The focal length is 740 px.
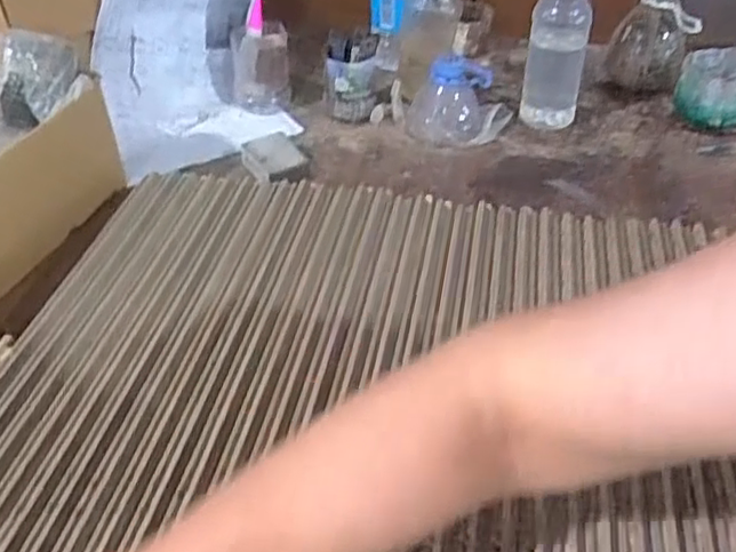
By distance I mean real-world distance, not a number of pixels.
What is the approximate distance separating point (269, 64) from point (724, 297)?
67.6cm

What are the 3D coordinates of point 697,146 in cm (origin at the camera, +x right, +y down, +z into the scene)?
(36.8, -14.4, 80.6)

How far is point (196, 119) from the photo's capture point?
2.801 feet

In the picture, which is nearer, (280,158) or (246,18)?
(280,158)

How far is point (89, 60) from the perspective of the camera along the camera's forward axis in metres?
0.786

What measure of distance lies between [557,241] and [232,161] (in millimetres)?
378

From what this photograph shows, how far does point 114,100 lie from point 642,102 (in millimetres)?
614

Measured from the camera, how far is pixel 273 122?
2.852ft

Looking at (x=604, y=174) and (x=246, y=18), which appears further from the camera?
(x=246, y=18)

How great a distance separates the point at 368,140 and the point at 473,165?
5.02 inches

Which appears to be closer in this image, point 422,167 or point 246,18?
point 422,167

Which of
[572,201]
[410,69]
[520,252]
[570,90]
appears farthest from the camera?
[410,69]

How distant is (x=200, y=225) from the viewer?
2.102 ft

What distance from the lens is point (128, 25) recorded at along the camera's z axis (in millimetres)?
789

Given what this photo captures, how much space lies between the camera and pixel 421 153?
80.8 centimetres

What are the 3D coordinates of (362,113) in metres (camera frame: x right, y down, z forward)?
(-0.006, -0.188, 0.846)

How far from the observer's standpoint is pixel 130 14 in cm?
78.2

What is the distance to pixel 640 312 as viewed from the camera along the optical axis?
0.301m

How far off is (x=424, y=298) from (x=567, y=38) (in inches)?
15.72

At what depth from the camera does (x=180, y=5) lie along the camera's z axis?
80.9 cm

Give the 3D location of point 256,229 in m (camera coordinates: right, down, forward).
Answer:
(-0.096, -0.041, 0.638)

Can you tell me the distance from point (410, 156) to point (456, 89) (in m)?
0.099

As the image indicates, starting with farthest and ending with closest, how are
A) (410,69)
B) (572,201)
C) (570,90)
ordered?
(410,69) → (570,90) → (572,201)
